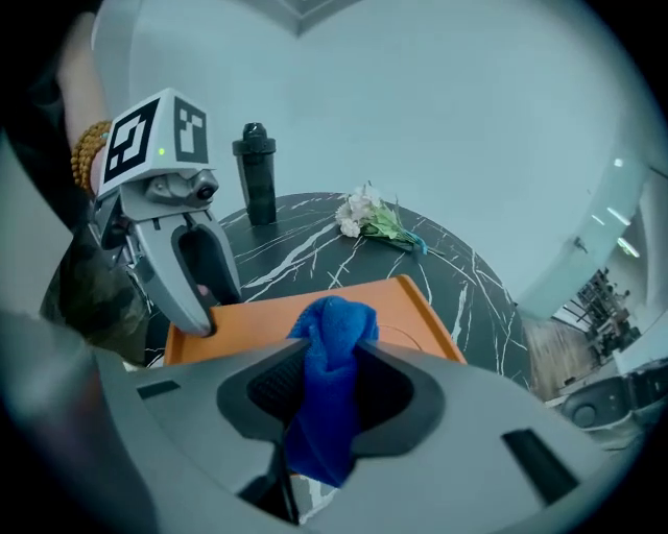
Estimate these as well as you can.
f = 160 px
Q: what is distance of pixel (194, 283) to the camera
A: The camera is 10.2 centimetres from pixel (194, 283).
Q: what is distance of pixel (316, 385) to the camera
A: The camera is 8.8 centimetres from pixel (316, 385).
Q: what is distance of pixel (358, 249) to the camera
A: The camera is 33.2 centimetres from pixel (358, 249).
